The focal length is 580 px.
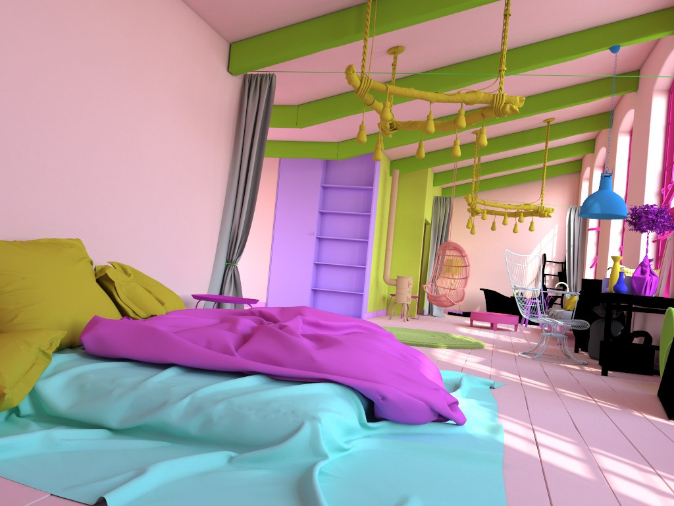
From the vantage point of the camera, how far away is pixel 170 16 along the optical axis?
15.7 ft

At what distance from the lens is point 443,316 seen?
43.3 ft

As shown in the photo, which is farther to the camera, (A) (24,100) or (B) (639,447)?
(A) (24,100)

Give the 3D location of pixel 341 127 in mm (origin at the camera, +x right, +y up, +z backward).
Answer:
(66, 2028, -8961)

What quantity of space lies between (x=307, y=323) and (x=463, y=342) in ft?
13.9

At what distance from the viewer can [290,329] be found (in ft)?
9.60

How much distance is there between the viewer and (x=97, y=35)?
157 inches

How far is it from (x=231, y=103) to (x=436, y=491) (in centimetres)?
477

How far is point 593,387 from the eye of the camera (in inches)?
193

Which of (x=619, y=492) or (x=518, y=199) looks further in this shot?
(x=518, y=199)

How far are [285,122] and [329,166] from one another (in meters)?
3.08

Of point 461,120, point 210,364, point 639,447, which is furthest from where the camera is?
point 461,120

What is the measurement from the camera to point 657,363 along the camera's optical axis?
6301mm

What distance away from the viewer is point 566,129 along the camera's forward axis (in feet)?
35.0

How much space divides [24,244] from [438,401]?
2319 mm

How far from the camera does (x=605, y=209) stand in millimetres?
6518

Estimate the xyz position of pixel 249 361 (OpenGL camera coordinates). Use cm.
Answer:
(-40, -47, -268)

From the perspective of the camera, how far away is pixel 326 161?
10790mm

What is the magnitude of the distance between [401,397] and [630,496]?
989 mm

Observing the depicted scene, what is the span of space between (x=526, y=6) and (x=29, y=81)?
4.84 metres

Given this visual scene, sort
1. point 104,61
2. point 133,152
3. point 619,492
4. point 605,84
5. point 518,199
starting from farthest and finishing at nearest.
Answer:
1. point 518,199
2. point 605,84
3. point 133,152
4. point 104,61
5. point 619,492

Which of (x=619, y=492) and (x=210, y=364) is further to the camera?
(x=210, y=364)

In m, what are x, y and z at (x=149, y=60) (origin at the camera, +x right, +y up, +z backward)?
(-1.47, 1.56, -4.57)
